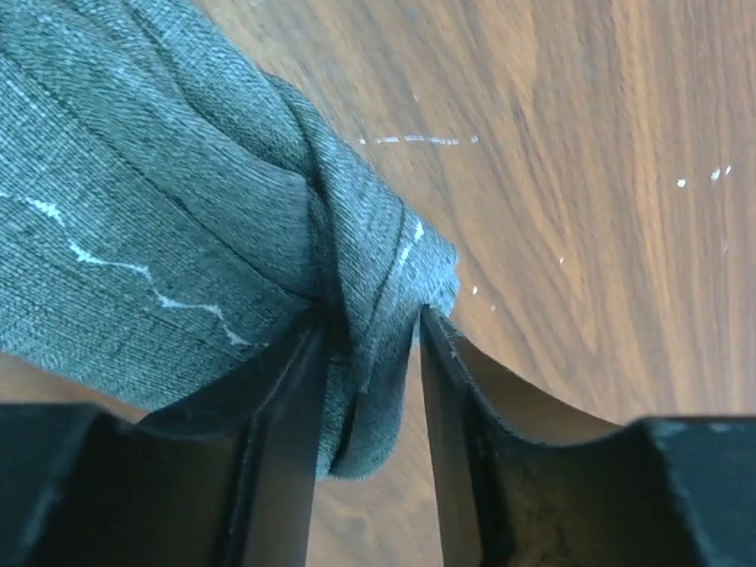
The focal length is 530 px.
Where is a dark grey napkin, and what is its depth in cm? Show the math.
Pixel: (150, 200)
Edges: (89, 384), (226, 38)
Size in the image = √((226 - 89)² + (384 - 38)²) = 372 px
Real size ≈ 8.4 cm
Distance from the camera = focal length · real size / size in the image = 530 · 8.4 / 372 = 12.0 cm
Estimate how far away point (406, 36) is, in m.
0.145
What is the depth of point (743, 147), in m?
0.214
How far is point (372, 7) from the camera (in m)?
0.138
